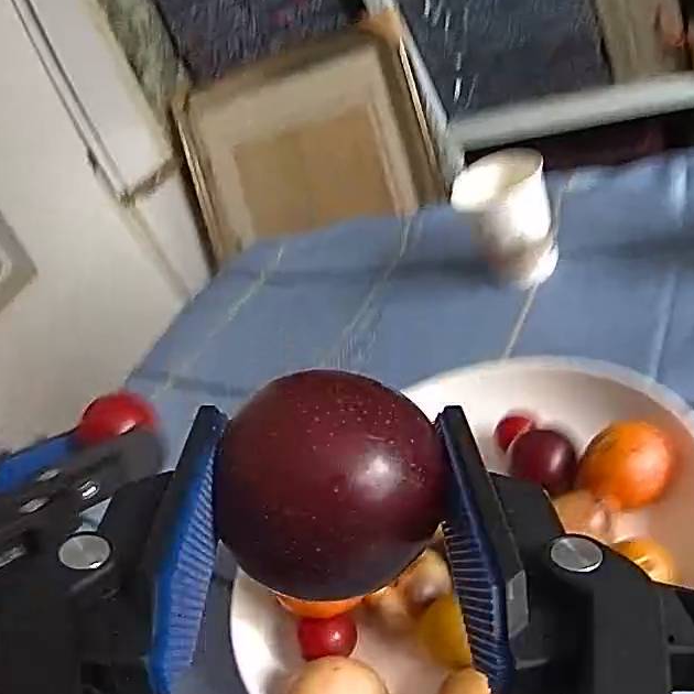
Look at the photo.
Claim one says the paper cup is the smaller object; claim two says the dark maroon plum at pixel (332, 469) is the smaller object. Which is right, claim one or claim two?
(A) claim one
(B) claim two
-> B
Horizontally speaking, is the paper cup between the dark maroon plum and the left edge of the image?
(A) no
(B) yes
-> A
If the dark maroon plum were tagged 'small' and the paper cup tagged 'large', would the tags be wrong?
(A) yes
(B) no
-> B
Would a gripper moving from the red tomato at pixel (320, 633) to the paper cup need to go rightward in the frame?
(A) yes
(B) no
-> A
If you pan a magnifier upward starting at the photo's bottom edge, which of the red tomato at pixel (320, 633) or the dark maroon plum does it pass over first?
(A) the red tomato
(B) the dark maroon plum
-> A
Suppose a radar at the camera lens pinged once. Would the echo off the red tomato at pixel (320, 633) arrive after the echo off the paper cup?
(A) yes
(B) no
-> B
